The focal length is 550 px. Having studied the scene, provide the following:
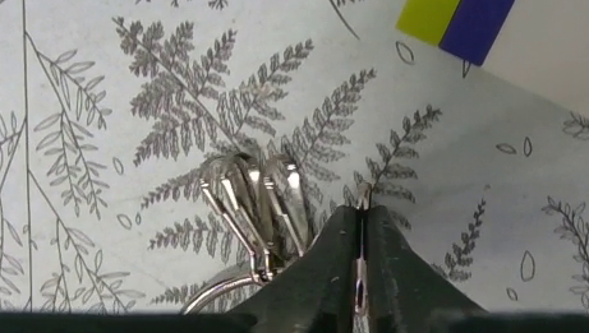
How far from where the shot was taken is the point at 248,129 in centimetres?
15.4

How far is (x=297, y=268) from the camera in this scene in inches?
3.97

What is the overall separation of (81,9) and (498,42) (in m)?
0.11

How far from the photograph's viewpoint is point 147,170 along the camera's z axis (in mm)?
164

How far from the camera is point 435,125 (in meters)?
0.14

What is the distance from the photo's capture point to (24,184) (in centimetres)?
17.5

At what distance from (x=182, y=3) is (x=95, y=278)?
88mm

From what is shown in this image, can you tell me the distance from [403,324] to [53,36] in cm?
13.3

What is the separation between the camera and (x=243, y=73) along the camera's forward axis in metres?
0.15

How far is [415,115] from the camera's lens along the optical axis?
143mm

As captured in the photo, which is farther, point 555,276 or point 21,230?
point 21,230

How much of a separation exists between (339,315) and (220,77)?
0.270 ft

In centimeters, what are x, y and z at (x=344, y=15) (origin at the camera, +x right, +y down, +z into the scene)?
(1.3, -3.9, 14.1)

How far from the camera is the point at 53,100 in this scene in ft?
0.54

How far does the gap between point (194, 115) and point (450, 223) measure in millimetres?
76

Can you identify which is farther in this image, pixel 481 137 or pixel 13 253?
pixel 13 253

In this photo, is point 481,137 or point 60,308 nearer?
point 481,137

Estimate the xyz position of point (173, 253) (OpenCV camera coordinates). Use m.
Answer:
(-0.035, 0.025, 0.169)

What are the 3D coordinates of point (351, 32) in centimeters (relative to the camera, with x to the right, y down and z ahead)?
(1.5, -3.5, 14.1)

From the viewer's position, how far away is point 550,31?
0.331ft
